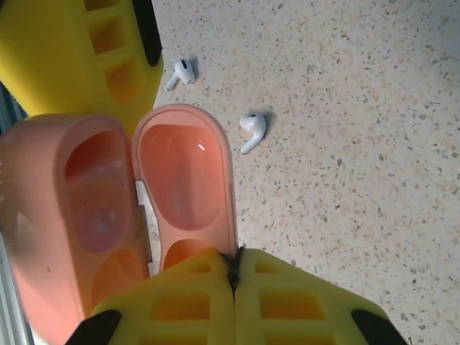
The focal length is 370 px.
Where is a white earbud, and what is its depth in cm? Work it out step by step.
Position in the image: (252, 123)
Opposite edges: (252, 113), (253, 147)
Apparent span = sqrt((253 - 252)**2 + (147 - 113)**2) = 34 px
Actual span ~ 2.6 cm
Depth = focal length * actual span / apparent span = 370 * 2.6 / 34 = 28.3 cm
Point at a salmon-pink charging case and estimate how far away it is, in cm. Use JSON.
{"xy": [65, 170], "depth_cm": 7.3}
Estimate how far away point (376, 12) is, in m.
0.258
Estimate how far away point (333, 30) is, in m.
0.271
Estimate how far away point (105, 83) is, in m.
0.089
